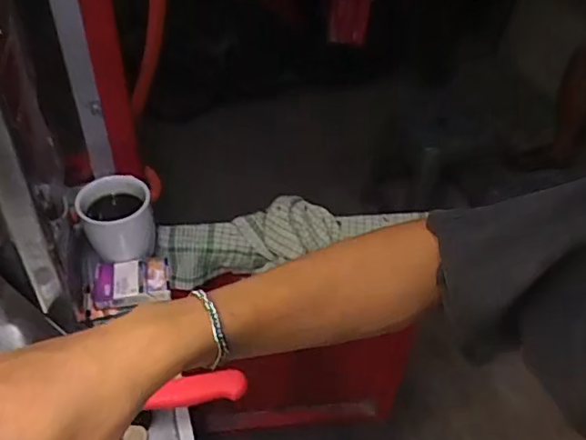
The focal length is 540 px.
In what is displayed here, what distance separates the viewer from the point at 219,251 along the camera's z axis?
2.590 ft

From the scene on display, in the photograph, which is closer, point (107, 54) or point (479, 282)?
point (479, 282)

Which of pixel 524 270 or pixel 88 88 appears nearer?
pixel 524 270

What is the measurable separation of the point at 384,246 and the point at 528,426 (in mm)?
1191

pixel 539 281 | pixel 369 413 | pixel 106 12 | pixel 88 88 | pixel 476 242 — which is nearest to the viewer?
pixel 539 281

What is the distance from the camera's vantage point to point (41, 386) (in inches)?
10.24

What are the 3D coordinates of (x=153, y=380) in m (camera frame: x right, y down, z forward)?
(-0.073, 0.083, 0.283)

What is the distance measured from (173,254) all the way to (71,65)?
0.932ft

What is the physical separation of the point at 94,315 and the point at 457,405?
3.435 feet

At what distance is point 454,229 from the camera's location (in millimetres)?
392

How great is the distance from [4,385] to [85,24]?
465 mm

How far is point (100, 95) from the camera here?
66.8 cm

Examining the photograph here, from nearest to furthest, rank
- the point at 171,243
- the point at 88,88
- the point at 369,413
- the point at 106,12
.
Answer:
the point at 106,12
the point at 88,88
the point at 171,243
the point at 369,413

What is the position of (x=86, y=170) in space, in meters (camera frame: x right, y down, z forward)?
(-0.283, -0.068, 0.747)

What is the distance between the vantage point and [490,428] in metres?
1.360

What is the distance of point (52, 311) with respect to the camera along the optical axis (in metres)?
0.528

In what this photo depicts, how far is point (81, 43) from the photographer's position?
2.020 feet

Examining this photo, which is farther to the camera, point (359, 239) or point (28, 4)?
point (28, 4)

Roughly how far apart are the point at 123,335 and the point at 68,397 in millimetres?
40

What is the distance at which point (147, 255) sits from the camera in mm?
671

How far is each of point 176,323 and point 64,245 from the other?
29.1cm

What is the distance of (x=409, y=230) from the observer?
40.1 cm

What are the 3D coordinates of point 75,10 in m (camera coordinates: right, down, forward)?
(-0.236, -0.227, 0.588)
